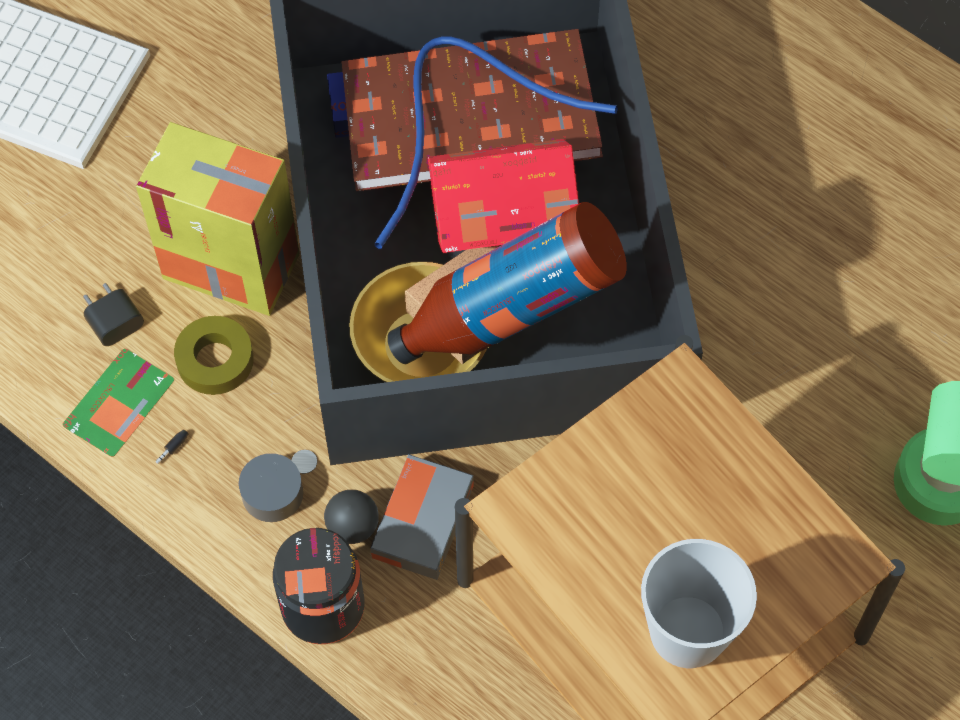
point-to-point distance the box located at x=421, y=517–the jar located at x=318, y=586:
0.13 m.
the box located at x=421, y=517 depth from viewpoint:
1.68 m.
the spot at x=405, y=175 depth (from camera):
1.74 m.
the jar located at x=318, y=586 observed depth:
1.58 m.
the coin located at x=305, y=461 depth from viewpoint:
1.72 m.
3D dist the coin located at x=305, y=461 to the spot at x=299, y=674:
0.72 m.
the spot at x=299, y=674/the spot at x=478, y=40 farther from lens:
The spot at x=299, y=674.
